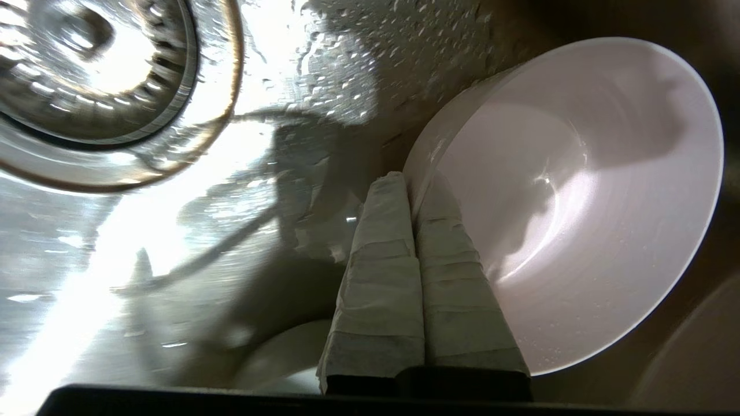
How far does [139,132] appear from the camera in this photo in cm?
16.3

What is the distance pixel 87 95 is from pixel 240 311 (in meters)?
0.124

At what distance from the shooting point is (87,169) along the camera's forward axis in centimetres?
16.1

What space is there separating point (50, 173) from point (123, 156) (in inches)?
1.21

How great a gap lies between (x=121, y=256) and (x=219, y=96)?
89mm

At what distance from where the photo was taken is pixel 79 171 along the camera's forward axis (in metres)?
0.160

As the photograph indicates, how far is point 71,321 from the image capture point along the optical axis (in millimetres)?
182

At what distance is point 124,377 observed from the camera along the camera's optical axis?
0.676 feet

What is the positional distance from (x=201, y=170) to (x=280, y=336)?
3.94 inches

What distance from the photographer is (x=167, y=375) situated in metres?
0.211

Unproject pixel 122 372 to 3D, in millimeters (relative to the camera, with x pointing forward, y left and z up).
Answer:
(205, 138, -90)

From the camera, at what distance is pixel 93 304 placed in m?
0.181

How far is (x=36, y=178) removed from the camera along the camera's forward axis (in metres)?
0.160

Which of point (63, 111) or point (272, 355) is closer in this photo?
point (63, 111)

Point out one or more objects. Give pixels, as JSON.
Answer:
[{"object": "pink bowl", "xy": [577, 196]}]

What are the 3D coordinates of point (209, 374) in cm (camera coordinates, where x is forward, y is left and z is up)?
(21.1, 9.3, -9.4)
